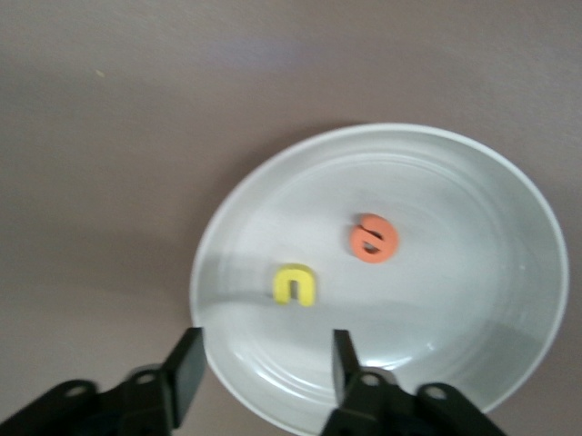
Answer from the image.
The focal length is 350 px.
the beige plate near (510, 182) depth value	16.9 centimeters
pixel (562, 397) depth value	23.4 centimeters
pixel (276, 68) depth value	17.4 centimeters
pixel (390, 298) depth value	21.0 centimeters
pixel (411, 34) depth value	16.8 centimeters
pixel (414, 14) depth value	16.5 centimeters
